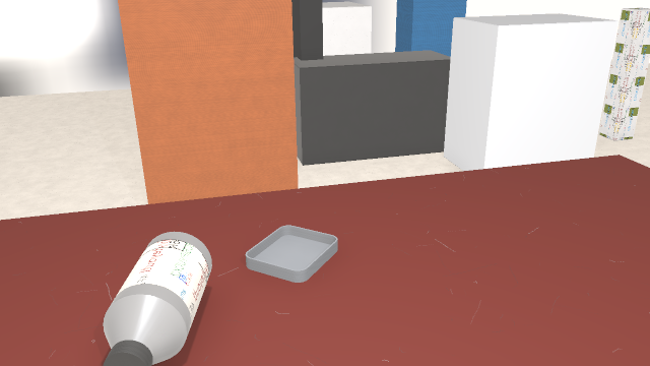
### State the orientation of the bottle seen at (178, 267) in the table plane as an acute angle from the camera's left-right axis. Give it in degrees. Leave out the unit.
90

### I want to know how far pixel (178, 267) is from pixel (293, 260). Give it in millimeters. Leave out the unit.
148

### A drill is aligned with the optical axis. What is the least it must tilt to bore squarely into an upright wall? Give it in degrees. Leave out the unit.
22

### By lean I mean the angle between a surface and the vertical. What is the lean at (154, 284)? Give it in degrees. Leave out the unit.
77

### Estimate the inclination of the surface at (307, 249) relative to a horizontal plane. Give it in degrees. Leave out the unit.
0

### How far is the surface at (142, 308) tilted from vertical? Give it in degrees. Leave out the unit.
56

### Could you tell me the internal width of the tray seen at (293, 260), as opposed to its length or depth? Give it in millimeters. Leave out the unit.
69

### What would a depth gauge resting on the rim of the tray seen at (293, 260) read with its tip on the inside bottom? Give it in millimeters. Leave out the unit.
11

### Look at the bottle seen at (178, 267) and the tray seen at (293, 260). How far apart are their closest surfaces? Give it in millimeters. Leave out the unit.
48

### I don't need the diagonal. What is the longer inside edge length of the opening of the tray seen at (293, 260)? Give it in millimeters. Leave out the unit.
79

